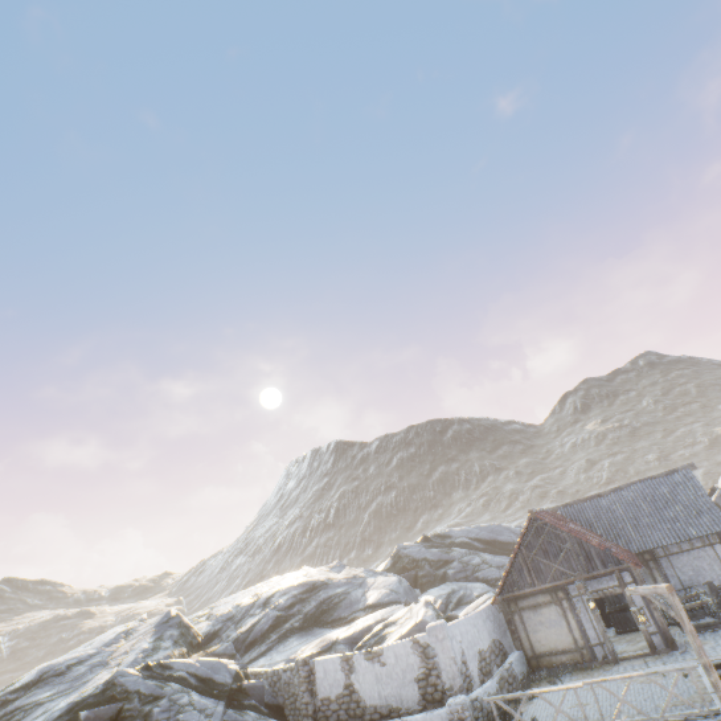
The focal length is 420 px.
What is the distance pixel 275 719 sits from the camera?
17379 mm

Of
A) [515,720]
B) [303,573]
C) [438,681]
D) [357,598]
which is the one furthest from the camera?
[303,573]

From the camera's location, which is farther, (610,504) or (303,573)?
(303,573)

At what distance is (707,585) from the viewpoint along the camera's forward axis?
60.8 ft

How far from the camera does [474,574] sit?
1290 inches

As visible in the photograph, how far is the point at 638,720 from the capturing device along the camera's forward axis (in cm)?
1107

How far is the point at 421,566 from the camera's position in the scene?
118ft

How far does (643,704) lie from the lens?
12.3 metres

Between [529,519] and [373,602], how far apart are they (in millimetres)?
14549

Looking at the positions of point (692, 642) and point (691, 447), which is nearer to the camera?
point (692, 642)

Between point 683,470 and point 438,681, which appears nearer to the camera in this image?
point 438,681

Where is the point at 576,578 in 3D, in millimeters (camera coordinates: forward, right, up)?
(17328, 9013, -9155)

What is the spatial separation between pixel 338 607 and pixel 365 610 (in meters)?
2.15

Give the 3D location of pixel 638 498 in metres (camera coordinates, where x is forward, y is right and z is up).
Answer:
(22.36, 15.03, -7.51)

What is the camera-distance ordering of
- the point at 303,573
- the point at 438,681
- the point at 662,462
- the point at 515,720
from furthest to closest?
the point at 662,462 → the point at 303,573 → the point at 438,681 → the point at 515,720

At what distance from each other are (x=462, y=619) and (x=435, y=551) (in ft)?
70.8

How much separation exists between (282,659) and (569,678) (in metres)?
13.7

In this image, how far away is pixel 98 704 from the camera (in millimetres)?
16228

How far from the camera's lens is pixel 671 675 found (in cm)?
1358

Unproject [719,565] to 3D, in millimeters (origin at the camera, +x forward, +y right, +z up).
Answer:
(19363, 16878, -9712)

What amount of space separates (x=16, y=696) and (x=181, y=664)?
34.6 feet

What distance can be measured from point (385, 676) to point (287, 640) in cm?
1136

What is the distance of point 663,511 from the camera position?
21.1 m
